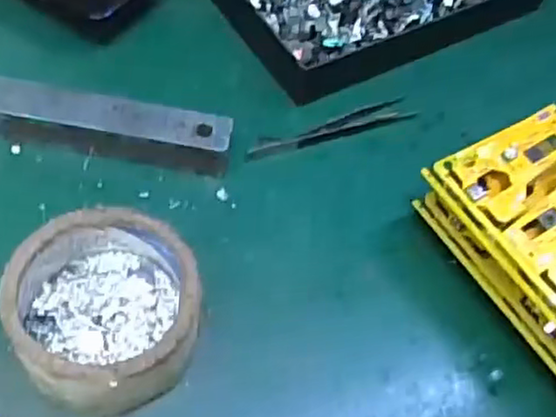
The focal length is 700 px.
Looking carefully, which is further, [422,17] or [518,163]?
[422,17]

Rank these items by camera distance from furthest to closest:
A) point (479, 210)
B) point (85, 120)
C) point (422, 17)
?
point (422, 17)
point (85, 120)
point (479, 210)

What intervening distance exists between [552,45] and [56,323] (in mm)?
378

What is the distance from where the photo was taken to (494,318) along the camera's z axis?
1.195 ft

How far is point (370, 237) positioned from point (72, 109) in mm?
180

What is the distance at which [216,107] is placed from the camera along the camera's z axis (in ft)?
1.42

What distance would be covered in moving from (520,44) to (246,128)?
214mm

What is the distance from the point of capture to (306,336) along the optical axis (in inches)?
13.95

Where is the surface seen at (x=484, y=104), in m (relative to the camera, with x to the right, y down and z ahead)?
(0.137, -0.069, 0.461)

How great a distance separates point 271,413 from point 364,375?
50 mm

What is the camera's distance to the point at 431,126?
445 mm

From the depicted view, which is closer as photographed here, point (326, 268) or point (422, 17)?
point (326, 268)

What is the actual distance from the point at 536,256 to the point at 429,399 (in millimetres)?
87

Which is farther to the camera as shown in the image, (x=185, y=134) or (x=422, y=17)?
(x=422, y=17)

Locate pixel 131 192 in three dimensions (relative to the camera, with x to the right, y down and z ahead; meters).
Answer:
(-0.082, -0.009, 0.391)

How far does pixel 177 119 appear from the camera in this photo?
39.0cm

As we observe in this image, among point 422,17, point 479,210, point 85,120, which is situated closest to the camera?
point 479,210

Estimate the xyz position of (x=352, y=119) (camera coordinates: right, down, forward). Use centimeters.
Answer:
(4.6, -5.6, 43.2)

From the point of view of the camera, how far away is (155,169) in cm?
40.1

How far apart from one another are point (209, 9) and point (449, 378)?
0.29 metres

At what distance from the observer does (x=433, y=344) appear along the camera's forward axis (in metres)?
0.36

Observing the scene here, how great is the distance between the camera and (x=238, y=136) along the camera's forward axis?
41.6cm

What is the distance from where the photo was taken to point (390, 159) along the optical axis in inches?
16.58
